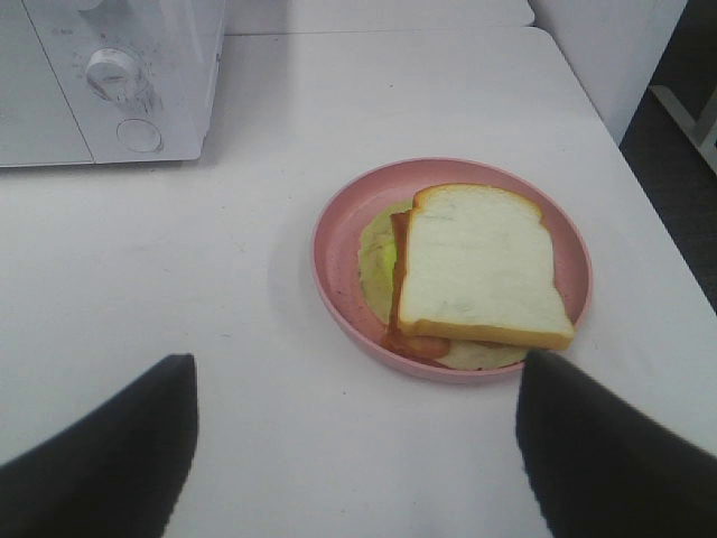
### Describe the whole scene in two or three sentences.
A pink round plate sits on a white table, holding a slice of white bread on top of a reddish-brown strip and a pale yellow round piece. A grey appliance with a round knob on its front stands at the upper left. Two dark, blurry gripper fingers reach in from the bottom corners.

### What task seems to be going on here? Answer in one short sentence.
Someone or something seems to be putting together a sandwich on a plate.

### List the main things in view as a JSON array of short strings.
["pink round plate", "slice of white bread", "reddish-brown strip under the bread", "pale yellow round piece", "white table", "grey appliance with a round knob", "two dark gripper fingers"]

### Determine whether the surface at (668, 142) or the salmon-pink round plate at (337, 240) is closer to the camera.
the salmon-pink round plate at (337, 240)

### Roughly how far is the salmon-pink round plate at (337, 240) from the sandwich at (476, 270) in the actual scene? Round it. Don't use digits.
twelve centimetres

